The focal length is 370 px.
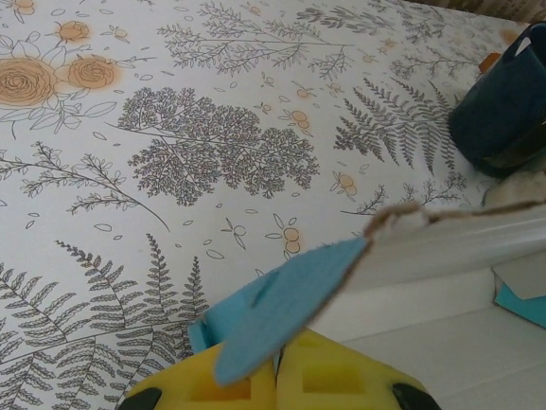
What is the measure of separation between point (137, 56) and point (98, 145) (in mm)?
80

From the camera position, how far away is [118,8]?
272 millimetres

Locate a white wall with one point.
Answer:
[437,257]

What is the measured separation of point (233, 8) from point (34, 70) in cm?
16.5

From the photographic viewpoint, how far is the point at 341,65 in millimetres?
316

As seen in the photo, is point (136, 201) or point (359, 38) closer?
point (136, 201)

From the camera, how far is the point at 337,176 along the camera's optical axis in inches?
10.06

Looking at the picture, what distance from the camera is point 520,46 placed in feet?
0.830

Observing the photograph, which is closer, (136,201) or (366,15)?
(136,201)

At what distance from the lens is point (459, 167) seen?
298 millimetres

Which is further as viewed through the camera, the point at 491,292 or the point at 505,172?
the point at 505,172

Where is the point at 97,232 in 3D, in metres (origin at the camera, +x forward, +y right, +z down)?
(0.190, -0.091, 0.014)

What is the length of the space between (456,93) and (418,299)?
22.3 cm

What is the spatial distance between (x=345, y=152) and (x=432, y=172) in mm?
74

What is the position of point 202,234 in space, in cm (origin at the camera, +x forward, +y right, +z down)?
(20.6, -4.0, 1.6)

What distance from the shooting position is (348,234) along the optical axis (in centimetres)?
23.5

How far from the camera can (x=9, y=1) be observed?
246 millimetres

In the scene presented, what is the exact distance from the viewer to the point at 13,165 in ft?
0.636
